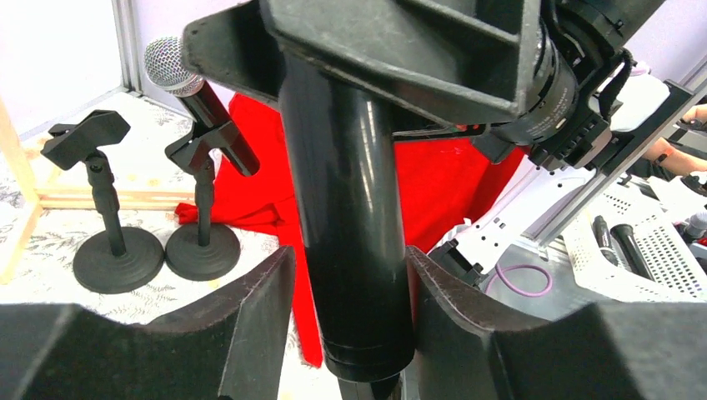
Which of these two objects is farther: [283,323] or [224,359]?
[283,323]

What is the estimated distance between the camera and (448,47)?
10.6 centimetres

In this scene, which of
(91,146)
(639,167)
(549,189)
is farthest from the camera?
(639,167)

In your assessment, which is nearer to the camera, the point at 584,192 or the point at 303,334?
the point at 303,334

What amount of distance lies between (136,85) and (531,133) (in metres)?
0.92

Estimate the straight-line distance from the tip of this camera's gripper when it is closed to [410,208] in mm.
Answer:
421

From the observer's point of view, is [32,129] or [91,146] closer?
[91,146]

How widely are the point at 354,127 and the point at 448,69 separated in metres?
0.04

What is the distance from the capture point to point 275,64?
0.368ft

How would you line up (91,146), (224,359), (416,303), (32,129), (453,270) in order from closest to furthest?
(224,359)
(416,303)
(91,146)
(453,270)
(32,129)

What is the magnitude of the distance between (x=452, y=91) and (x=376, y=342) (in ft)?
0.25

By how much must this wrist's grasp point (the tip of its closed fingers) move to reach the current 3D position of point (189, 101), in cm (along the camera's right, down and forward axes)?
(-16.6, -12.3, 21.3)

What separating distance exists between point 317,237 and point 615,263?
913mm

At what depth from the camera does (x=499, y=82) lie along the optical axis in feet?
0.37

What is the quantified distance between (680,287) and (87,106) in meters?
1.30

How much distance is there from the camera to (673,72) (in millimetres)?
576

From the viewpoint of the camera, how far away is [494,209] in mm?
488

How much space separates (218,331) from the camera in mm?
64

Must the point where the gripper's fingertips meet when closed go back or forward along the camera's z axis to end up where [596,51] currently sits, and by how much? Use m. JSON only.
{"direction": "forward", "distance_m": 0.046}

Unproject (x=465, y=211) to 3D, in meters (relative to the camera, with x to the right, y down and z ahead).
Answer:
(0.165, 0.011, 0.536)

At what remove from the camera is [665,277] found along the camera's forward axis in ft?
2.60

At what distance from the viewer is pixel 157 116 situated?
0.76 metres

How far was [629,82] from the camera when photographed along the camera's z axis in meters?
0.33

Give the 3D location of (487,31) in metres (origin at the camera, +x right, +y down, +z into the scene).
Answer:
(0.039, -0.051, 0.104)

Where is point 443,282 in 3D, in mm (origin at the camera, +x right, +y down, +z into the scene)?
(25, 22, 100)

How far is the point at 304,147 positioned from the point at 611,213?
1140 mm

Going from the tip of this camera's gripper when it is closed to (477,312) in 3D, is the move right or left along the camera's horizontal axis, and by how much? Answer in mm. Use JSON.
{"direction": "right", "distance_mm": 28}
